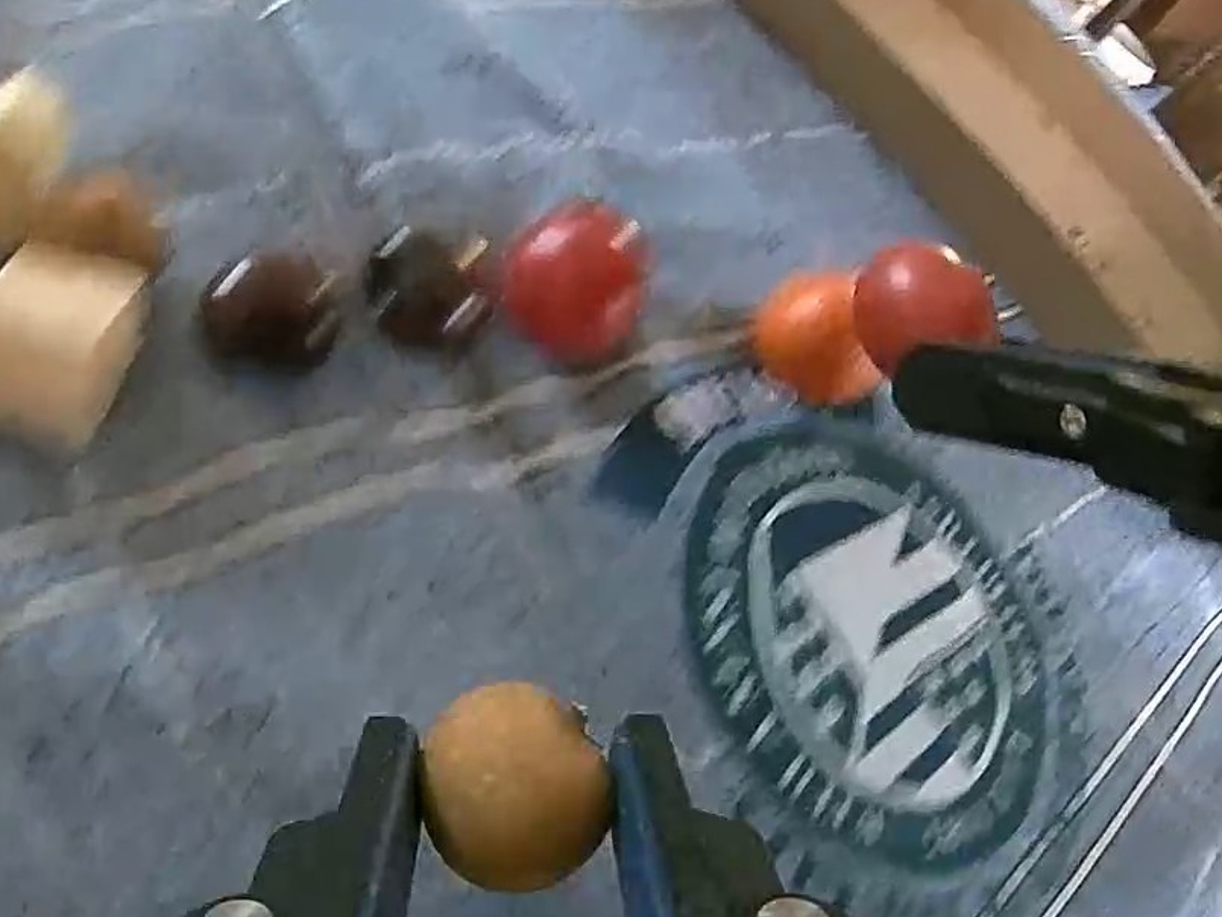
[request] Would the small tan round fruit located at 510,765 lead if the red tomato located at 577,272 and the small tan round fruit located at 510,765 got reeled in toward the camera together? Format: JSON
[reply] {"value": "yes"}
[request] Should I advise someone starting from the orange tomato located at 805,340 to search to the left in the image for the small tan round fruit located at 510,765? Format: JSON
[reply] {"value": "yes"}
[request] Sweeping your eyes across the image from left to right, which do you reach first, the orange tomato located at 805,340 or the red tomato located at 577,272? Format: JSON
[reply] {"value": "the red tomato"}
[request] Would a stick that only spans the distance from the camera to the small tan round fruit located at 510,765 be long enough to touch the red tomato located at 577,272 from the camera? Format: JSON
[reply] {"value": "no"}
